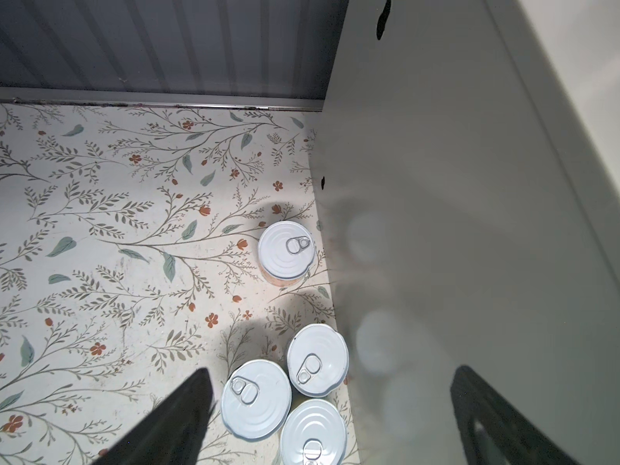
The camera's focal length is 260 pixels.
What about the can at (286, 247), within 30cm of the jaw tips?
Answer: yes
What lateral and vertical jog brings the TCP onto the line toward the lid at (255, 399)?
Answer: 8.2cm to the left; 19.2cm down
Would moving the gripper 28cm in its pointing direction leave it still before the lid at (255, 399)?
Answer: no
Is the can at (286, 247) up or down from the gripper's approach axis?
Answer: down
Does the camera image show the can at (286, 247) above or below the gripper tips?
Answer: above
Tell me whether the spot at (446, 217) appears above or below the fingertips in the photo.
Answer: above
